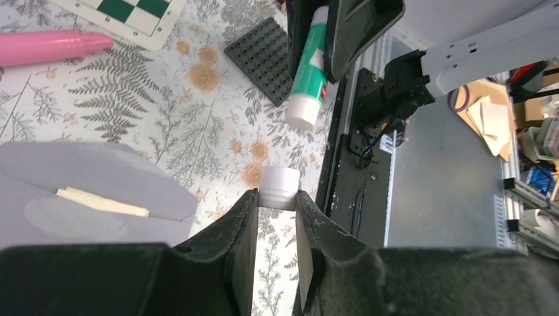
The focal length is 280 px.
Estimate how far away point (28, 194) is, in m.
0.305
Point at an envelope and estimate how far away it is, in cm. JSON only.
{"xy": [86, 175], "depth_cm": 33.2}
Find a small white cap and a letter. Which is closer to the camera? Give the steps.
Small white cap: at (279, 187), depth: about 13.3 cm
Letter: at (100, 202), depth: about 32.9 cm
Compare the depths: 13.3 < 32.9
Answer: small white cap
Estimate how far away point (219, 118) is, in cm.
42.9
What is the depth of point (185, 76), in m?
0.423
